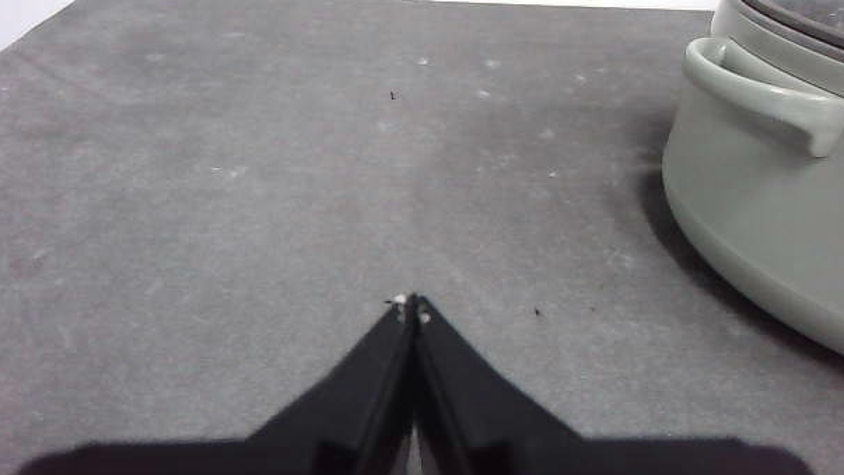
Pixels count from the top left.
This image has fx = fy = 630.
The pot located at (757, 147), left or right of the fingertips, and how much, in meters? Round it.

right: 0.15

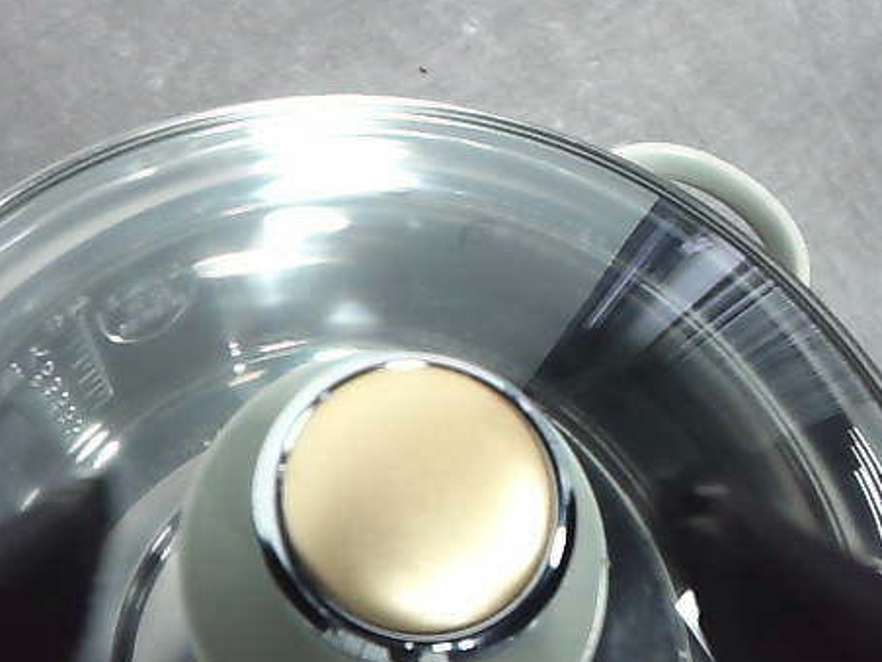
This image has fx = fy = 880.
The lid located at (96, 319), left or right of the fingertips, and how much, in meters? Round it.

left: 0.07

